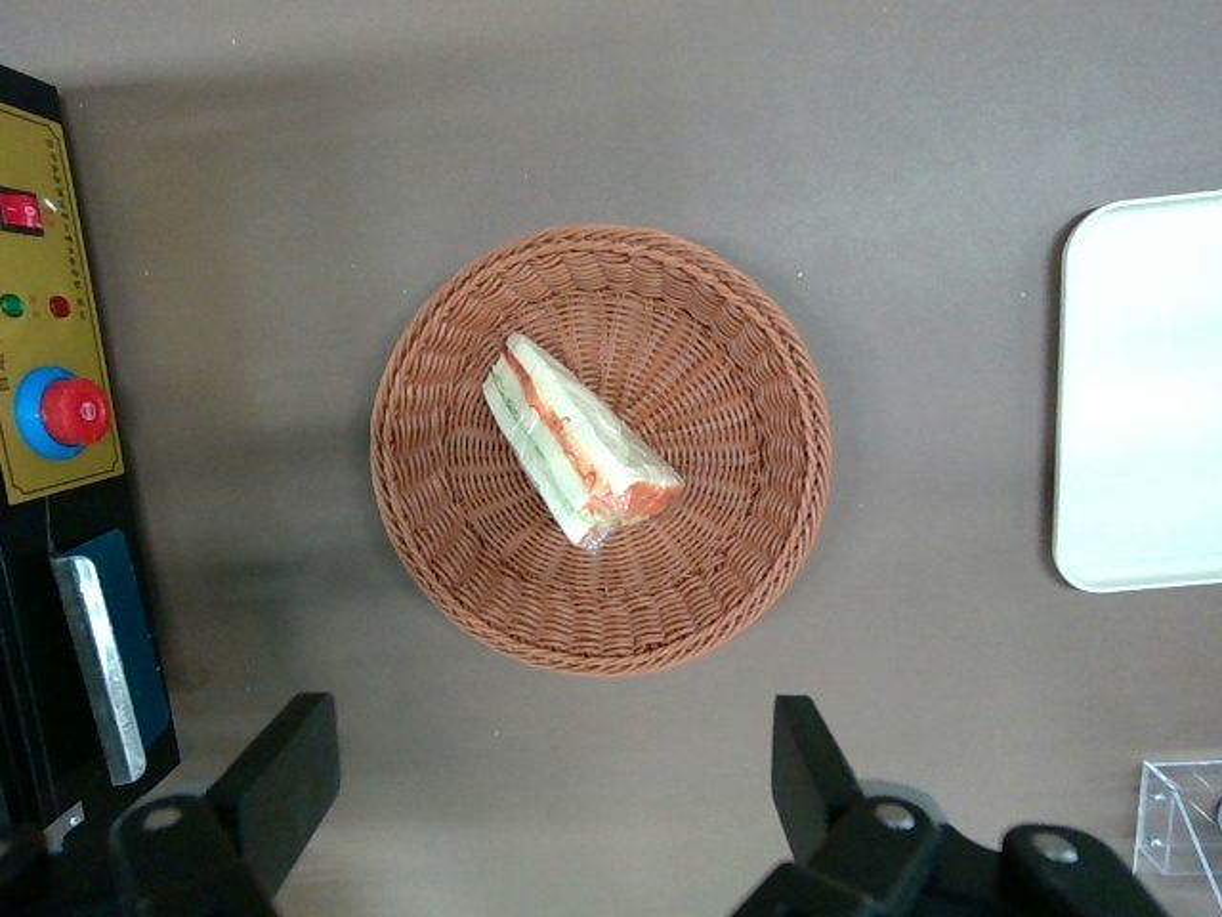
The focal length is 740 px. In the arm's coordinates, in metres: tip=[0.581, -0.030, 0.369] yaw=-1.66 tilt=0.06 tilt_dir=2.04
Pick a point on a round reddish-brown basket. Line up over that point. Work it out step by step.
Round reddish-brown basket: at (701, 363)
Where the gripper would land: (614, 477)
Offset right in the image ≈ 0.052 m
Offset up in the image ≈ 0.054 m
Image right, in the arm's axes = (cos(yaw), sin(yaw)) = (cos(-1.66), sin(-1.66)) = (-0.089, -0.996)
Image up, in the arm's axes = (-sin(yaw), cos(yaw)) = (0.996, -0.089)
Move = offset right × image right + offset up × image up = 0.052 × (-0.089, -0.996) + 0.054 × (0.996, -0.089) = (0.049, -0.057) m
Goal = tip + move = (0.581, -0.030) + (0.049, -0.057) = (0.630, -0.087) m
Distance to move = √(0.049² + (-0.057)²) = 0.075 m
Already lined up (within 0.02 m)? 0.075 ≥ 0.02, so no
